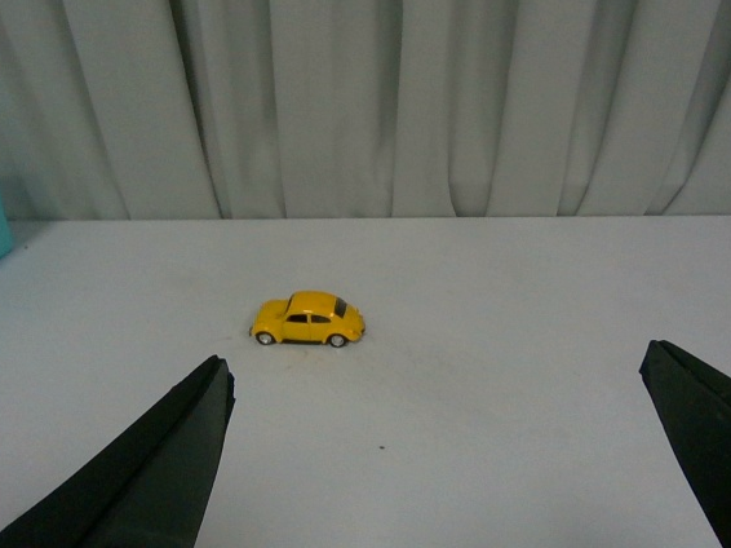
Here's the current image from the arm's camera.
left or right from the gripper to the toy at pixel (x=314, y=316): Left.
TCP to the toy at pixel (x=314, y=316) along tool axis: 29.5 centimetres.
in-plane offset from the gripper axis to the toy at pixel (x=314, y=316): Left by 6.3 centimetres, then down by 22.0 centimetres.
